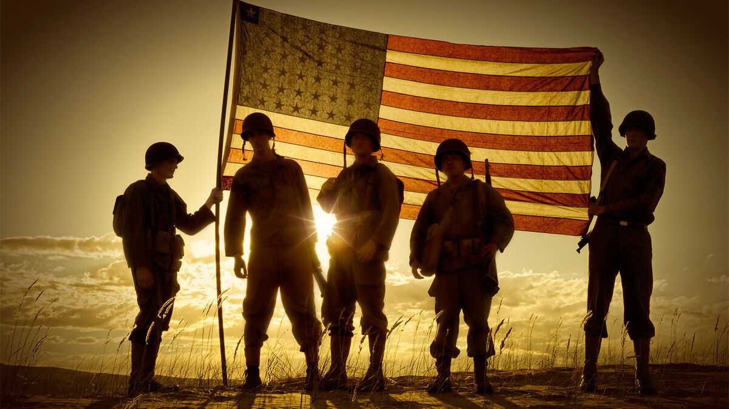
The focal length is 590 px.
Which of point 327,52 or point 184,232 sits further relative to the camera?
point 327,52

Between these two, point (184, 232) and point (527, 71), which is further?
point (527, 71)

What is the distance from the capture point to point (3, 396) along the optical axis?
4.43 metres

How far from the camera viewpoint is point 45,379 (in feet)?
18.0

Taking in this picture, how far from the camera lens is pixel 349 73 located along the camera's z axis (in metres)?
7.91

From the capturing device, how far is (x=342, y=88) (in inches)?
310

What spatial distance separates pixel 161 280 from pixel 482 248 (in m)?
2.89

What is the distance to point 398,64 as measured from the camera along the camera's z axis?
8.20 metres

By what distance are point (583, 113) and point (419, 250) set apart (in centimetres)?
409

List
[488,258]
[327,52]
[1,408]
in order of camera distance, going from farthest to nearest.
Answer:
[327,52], [488,258], [1,408]

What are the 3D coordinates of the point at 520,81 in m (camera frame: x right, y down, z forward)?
(2.20, -1.73, 8.25)

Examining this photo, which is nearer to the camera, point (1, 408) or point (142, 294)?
point (1, 408)

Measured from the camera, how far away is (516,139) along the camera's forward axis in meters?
8.16

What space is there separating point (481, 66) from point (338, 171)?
257 cm

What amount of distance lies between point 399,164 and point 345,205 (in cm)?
293

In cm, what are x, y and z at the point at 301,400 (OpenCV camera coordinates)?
(-43, 133, 396)

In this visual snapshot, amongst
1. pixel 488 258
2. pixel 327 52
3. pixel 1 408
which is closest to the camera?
pixel 1 408

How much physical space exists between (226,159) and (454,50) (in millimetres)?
3618

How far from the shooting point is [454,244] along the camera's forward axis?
16.7 feet

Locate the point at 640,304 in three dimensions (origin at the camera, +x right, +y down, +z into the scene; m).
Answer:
(2.37, 0.86, 5.04)

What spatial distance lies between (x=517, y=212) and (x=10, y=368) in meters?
6.14

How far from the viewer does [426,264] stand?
5.20 m

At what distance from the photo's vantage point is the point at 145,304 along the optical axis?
5125 millimetres
